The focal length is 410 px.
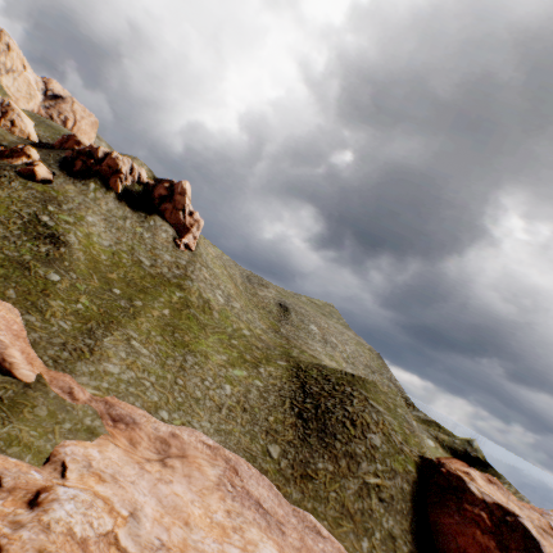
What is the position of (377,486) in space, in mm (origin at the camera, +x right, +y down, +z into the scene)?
(8738, 18486, 35083)

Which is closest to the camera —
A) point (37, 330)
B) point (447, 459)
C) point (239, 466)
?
point (239, 466)

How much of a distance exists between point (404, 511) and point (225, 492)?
18.6 m

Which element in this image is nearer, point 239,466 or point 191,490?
point 191,490

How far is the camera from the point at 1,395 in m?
23.3

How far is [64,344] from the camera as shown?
1225 inches

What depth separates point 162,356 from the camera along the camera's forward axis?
37255 mm

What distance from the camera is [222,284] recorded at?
64919mm

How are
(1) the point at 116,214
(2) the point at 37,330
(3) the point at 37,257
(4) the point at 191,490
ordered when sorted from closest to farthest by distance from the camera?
(4) the point at 191,490, (2) the point at 37,330, (3) the point at 37,257, (1) the point at 116,214

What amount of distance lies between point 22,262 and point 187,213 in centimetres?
3407

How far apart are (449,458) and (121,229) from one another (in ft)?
165

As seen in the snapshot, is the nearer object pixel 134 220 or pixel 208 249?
pixel 134 220

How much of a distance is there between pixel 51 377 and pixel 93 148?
52113 millimetres

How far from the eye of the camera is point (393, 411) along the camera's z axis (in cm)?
4524

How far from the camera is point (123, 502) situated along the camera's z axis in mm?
19597

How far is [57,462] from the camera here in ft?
68.4

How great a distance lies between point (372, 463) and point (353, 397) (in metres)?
7.86

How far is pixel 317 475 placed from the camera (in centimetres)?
3337

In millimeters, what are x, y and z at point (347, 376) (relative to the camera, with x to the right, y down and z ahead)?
(7834, 11595, 46742)

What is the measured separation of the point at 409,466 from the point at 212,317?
2768cm

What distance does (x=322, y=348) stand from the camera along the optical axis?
70146 millimetres

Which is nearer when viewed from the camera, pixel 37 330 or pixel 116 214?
pixel 37 330

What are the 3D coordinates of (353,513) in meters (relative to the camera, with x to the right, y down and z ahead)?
(6.09, 19.11, 31.78)
